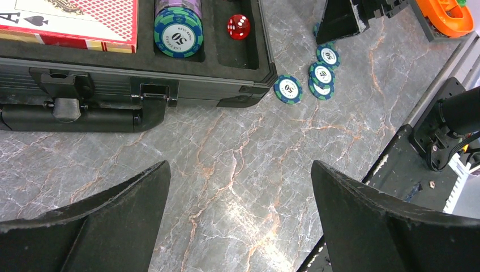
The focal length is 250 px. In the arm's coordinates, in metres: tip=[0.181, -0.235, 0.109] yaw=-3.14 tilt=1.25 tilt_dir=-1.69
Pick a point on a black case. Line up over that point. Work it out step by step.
Black case: at (64, 83)
Where the gripper would land: (207, 189)
Error right in the picture: about -0.113 m
Error up in the picture: about 0.056 m
Picture right, in the arm's axes = (cos(yaw), sin(yaw)) = (cos(-3.14), sin(-3.14)) = (-1.000, -0.002)
Picture up, in the arm's axes = (-sin(yaw), cos(yaw)) = (0.002, -1.000)
Move = error right * picture right + error up * picture up = -0.113 * (-1.000, -0.002) + 0.056 * (0.002, -1.000) = (0.113, -0.056) m
New position = tip + move = (0.181, -0.235) + (0.113, -0.056) = (0.294, -0.291) m
Length of the move = sqrt(0.113^2 + (-0.056)^2) = 0.126 m
Lined up to begin with (within 0.02 m)? 0.126 >= 0.02, so no
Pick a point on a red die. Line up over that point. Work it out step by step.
Red die: at (239, 26)
Where the gripper would land: (207, 189)
Error right in the picture: about 0.012 m
Error up in the picture: about 0.151 m
Picture right, in the arm's axes = (cos(yaw), sin(yaw)) = (cos(-3.14), sin(-3.14)) = (-1.000, -0.002)
Picture up, in the arm's axes = (-sin(yaw), cos(yaw)) = (0.002, -1.000)
Move = error right * picture right + error up * picture up = 0.012 * (-1.000, -0.002) + 0.151 * (0.002, -1.000) = (-0.012, -0.151) m
New position = tip + move = (0.181, -0.235) + (-0.012, -0.151) = (0.169, -0.386) m
Length of the move = sqrt((-0.012)^2 + (-0.151)^2) = 0.151 m
Lined up to begin with (within 0.02 m)? 0.151 >= 0.02, so no
